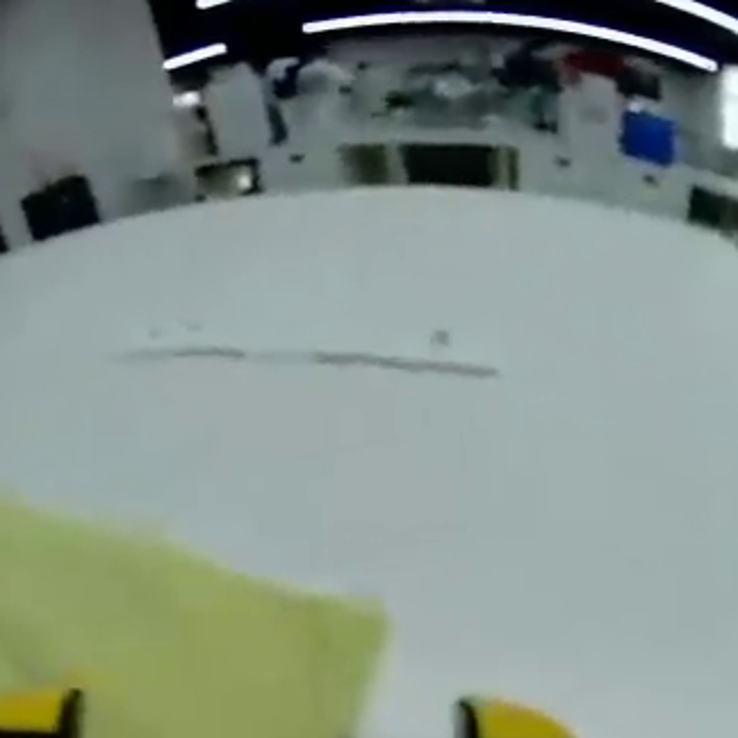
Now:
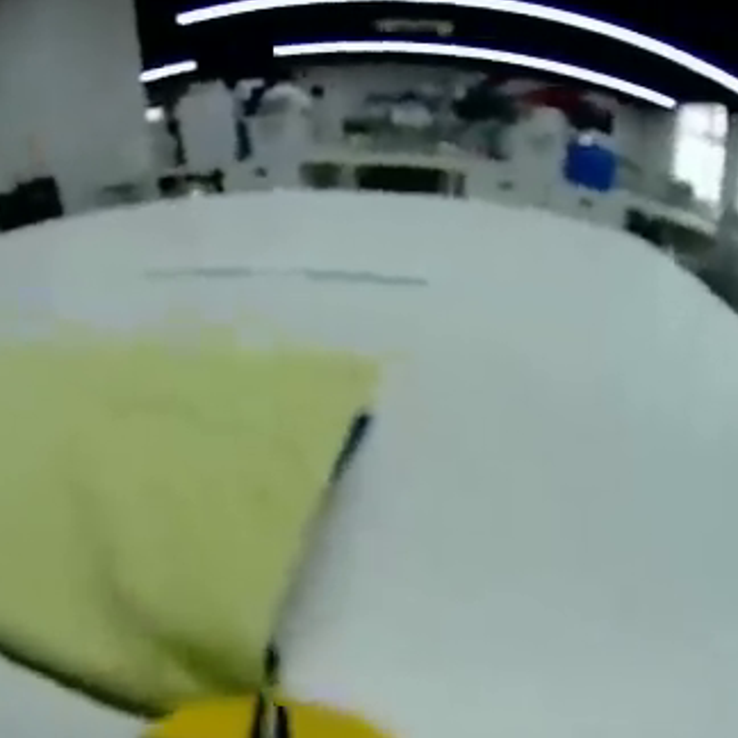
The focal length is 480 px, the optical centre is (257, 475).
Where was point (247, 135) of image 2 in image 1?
[280, 119]
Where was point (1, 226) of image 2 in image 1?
[33, 231]
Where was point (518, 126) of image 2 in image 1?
[565, 94]
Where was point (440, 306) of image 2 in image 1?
[504, 437]
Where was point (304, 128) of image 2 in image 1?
[341, 108]
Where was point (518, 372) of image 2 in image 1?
[604, 612]
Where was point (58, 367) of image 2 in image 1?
out of view
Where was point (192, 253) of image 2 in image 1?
[186, 311]
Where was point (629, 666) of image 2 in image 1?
out of view
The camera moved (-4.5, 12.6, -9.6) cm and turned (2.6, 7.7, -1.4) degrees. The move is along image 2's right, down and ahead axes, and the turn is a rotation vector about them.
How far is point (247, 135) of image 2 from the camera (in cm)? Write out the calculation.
Match in image 1: (280, 119)
Lens distortion: too large to triangulate
Estimated depth ≈ 204.2 cm
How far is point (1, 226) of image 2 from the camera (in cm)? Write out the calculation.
Match in image 1: (33, 231)
Lens distortion: too large to triangulate
Estimated depth ≈ 219.9 cm
